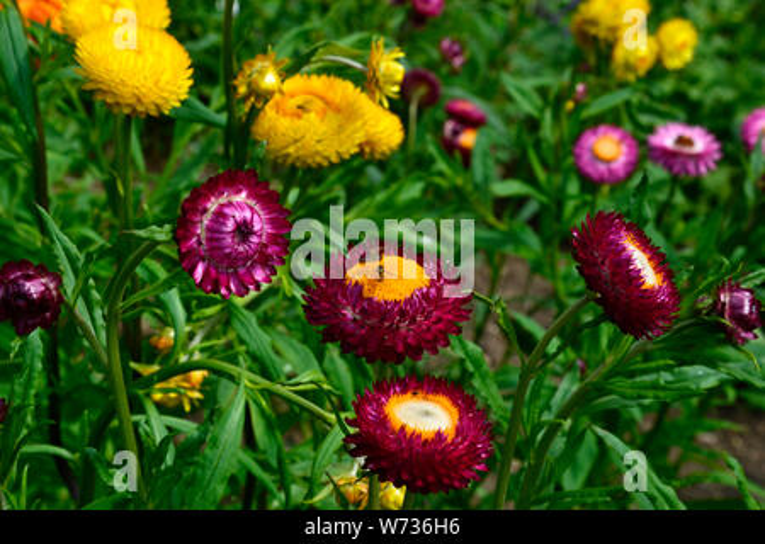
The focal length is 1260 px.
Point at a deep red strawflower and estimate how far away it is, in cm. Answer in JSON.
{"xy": [386, 305], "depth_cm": 39.1}
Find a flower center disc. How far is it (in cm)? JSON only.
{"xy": [388, 277], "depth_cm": 40.2}
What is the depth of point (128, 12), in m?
0.441
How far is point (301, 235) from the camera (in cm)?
49.8
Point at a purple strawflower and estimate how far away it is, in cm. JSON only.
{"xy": [232, 233], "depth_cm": 37.2}
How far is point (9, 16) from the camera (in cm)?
45.8
